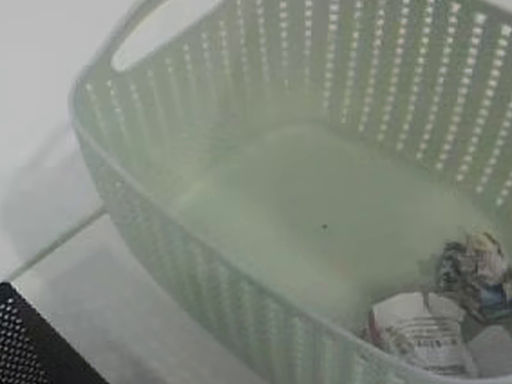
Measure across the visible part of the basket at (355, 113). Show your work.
Physical size ≈ 16.8 cm
Opposite edges: (233, 351), (496, 7)
Apparent size = √((496 - 233)² + (351 - 7)²) = 433 px
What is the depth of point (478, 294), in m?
0.357
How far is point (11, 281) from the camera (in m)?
0.418
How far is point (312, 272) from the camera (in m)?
0.394
